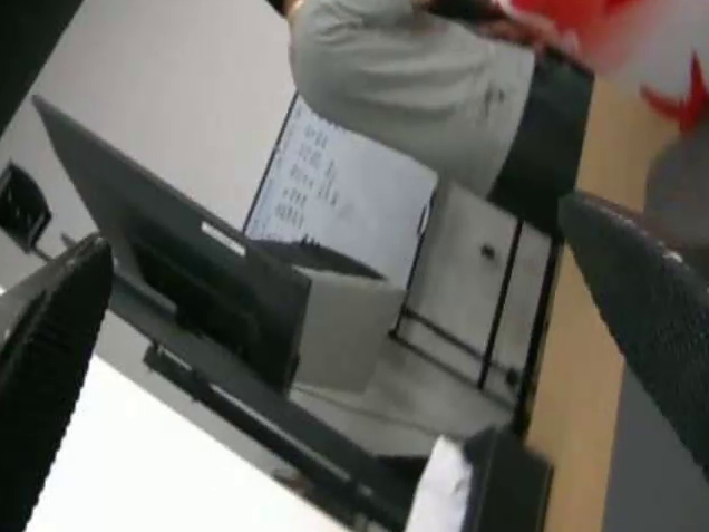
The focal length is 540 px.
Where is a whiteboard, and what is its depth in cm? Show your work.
Location: (338, 190)
Endpoints: (268, 165), (424, 222)
Size in pixels = √((424 - 268)² + (222 - 165)²) = 166 px
Real size ≈ 96.7 cm
Depth = focal length × real size / size in pixels = 540 × 96.7 / 166 = 314.6 cm
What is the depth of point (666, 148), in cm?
76.0
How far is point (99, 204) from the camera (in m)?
1.014
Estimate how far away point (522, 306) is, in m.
3.399
